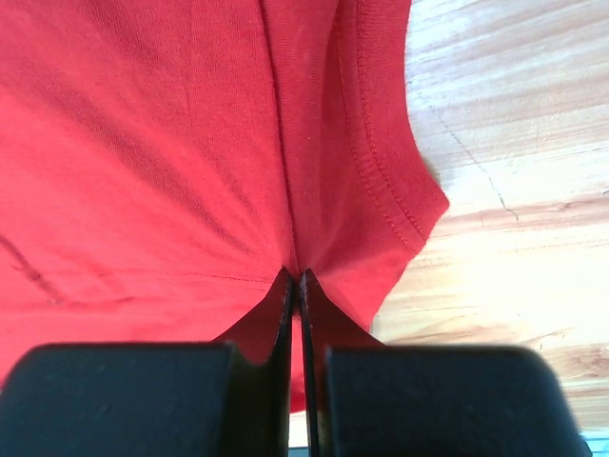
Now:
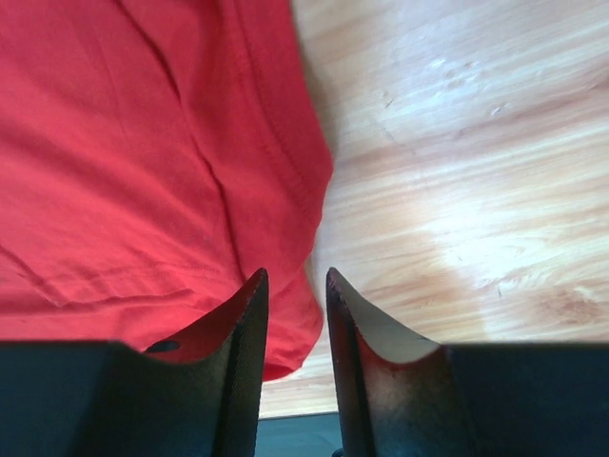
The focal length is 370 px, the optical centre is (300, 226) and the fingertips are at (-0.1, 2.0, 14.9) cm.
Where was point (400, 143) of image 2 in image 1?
[507, 208]
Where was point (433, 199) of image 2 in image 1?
[517, 260]
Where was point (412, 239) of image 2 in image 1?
[481, 293]
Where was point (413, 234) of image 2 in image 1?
[484, 289]
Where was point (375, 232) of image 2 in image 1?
[449, 284]
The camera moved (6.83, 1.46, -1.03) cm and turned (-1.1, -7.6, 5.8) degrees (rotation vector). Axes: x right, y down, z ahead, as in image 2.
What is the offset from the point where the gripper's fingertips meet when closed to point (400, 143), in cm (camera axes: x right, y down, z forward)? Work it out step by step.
In image 1: (507, 208)
Lens distortion: small
Corrected for the turn = (507, 208) rotated by (1.1, 7.6, -5.8) degrees = (574, 174)
Parallax in x = 574 − 400 = 174 px
Pixels from centre = 574 − 300 = 274 px
Depth = (focal length × move right − pixels from centre × move ahead) / parallax = (370 × 6.83 − 274 × (-1.03)) / 174 = (2527.1 − (-282.22)) / 174 = 2809.32 / 174 = 16.1 cm
Right of the camera = (x − centre x) × depth / focal length = (400 − 300) × 16.1 / 370 = 4.4 cm
Down from the camera = (y − centre y) × depth / focal length = (143 − 226) × 16.1 / 370 = -3.6 cm
Offset = (right, down, depth) − fingertips = (4.4, -3.6, 16.1) − (-0.1, 2.0, 14.9) = (4.5, -5.6, 1.2) cm
Between the fingers? no
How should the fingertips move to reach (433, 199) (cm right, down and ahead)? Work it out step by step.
In image 1: (517, 260)
Lens distortion: small
Corrected for the turn = (517, 260) rotated by (1.1, 7.6, -5.8) degrees = (591, 229)
Parallax in x = 591 − 433 = 158 px
Pixels from centre = 591 − 300 = 291 px
Depth = (focal length × move right − pixels from centre × move ahead) / parallax = (370 × 6.83 − 291 × (-1.03)) / 158 = (2527.1 − (-299.73)) / 158 = 2826.83 / 158 = 17.9 cm
Right of the camera = (x − centre x) × depth / focal length = (433 − 300) × 17.9 / 370 = 6.4 cm
Down from the camera = (y − centre y) × depth / focal length = (199 − 226) × 17.9 / 370 = -1.3 cm
Offset = (right, down, depth) − fingertips = (6.4, -1.3, 17.9) − (-0.1, 2.0, 14.9) = (6.5, -3.3, 3.0) cm
Between the fingers? no
